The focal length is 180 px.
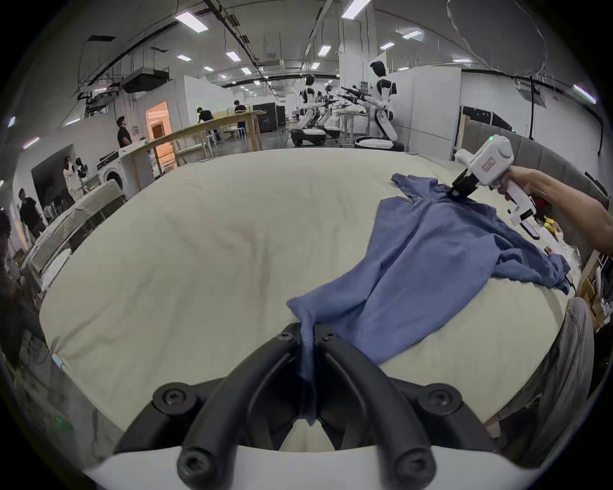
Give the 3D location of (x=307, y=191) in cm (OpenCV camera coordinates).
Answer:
(0.3, -12.6, 41.2)

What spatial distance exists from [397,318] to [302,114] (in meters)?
4.23

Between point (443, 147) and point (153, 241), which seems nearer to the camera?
point (153, 241)

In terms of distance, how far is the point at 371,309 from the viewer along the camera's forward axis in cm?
15.8

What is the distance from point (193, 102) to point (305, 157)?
7.16 meters

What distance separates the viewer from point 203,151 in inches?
89.51

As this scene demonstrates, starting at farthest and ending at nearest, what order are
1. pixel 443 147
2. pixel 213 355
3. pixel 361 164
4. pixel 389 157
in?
pixel 443 147 > pixel 389 157 > pixel 361 164 > pixel 213 355

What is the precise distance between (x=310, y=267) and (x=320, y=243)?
51mm

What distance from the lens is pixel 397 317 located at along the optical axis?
0.500ft

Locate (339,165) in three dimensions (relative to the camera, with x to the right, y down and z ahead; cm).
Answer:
(11.5, -28.6, 60.0)

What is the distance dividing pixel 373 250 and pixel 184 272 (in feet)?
0.87

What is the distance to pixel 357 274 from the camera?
0.632 feet

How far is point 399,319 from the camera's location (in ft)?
0.50

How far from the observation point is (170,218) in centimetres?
36.0

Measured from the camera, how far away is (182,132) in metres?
1.28

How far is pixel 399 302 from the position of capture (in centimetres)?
16.3

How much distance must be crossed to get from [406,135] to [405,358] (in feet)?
12.30

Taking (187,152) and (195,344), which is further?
(187,152)

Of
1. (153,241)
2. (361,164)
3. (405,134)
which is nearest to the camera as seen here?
(153,241)

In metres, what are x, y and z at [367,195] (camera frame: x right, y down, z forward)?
(0.138, -0.114, 0.390)

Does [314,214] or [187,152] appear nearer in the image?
[314,214]

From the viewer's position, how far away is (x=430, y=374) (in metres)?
0.11

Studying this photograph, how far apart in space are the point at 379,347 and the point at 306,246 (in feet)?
0.54
